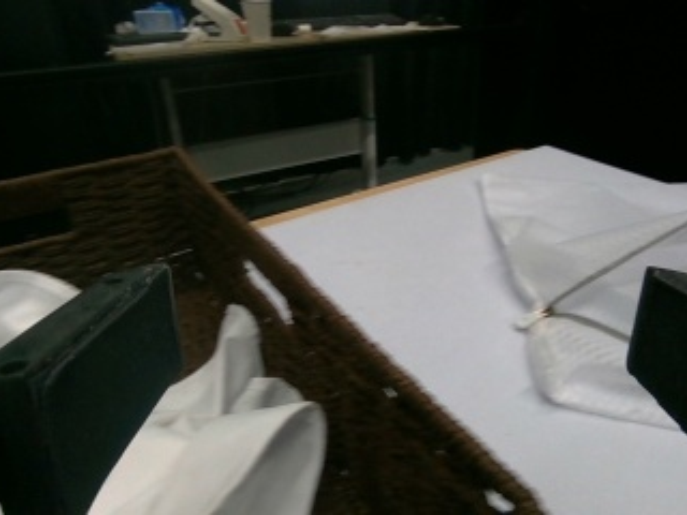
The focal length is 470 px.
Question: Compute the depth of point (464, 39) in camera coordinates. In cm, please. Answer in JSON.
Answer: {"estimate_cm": 130.9}

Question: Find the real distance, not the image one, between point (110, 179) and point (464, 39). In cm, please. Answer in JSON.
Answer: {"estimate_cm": 121.1}

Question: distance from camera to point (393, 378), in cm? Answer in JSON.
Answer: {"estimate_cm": 16.1}

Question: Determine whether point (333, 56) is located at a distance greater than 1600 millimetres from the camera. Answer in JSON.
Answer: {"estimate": false}

